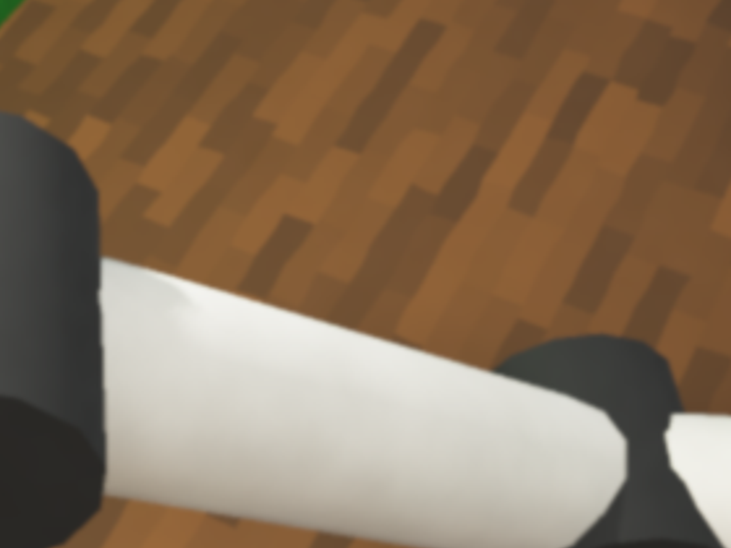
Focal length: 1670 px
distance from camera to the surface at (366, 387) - 51.6cm
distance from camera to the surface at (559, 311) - 80.6cm
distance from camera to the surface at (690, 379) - 78.1cm
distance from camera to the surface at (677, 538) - 61.0cm
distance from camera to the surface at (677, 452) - 63.6cm
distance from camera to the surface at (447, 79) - 90.6cm
